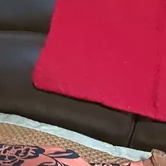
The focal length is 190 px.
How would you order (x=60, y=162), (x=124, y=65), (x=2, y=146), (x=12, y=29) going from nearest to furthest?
(x=60, y=162) → (x=2, y=146) → (x=124, y=65) → (x=12, y=29)

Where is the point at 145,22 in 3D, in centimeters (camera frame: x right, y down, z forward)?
(14.1, -14.4, 41.2)

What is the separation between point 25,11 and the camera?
18.40 inches

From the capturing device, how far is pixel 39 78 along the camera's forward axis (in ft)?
1.28

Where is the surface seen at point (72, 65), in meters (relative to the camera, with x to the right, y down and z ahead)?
(-0.021, -0.036, 0.388)

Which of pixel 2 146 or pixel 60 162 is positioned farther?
pixel 2 146

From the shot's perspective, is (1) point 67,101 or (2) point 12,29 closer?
(1) point 67,101

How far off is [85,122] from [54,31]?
0.21 meters

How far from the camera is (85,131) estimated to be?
1.294 ft

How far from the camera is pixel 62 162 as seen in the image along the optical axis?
0.674 ft

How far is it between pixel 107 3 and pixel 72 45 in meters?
0.14

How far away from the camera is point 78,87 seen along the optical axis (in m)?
0.38

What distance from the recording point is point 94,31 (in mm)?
405

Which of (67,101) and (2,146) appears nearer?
(2,146)

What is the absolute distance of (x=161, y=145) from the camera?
1.284 feet

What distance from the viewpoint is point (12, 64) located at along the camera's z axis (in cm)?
39.9

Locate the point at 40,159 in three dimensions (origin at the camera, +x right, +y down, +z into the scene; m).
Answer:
(-0.049, 0.087, 0.207)

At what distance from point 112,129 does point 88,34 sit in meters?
0.20

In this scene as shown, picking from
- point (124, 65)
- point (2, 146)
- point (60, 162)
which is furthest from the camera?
point (124, 65)

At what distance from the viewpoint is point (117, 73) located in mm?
389

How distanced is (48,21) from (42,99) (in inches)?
7.74

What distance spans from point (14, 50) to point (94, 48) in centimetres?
17.1

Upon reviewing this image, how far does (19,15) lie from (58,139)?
13.49 inches
